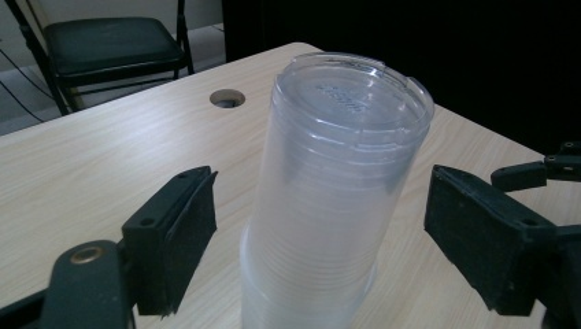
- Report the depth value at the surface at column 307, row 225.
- 10.7 centimeters
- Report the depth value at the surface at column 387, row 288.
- 24.5 centimeters
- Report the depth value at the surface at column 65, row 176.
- 29.0 centimeters
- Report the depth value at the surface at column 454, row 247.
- 8.4 centimeters
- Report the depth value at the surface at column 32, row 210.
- 26.0 centimeters
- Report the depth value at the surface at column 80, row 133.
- 33.6 centimeters
